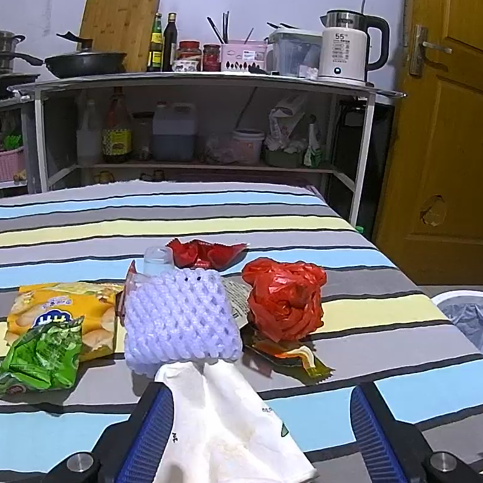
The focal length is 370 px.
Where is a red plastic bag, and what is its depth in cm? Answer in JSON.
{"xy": [284, 307], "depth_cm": 22.4}
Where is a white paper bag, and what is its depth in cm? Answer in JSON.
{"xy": [230, 444], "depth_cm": 18.0}
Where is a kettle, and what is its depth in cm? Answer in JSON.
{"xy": [350, 48], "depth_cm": 86.7}
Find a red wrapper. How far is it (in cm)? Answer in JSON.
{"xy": [205, 251], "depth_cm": 36.0}
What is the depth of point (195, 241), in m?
0.360
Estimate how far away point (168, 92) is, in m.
1.223
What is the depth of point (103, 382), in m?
0.223
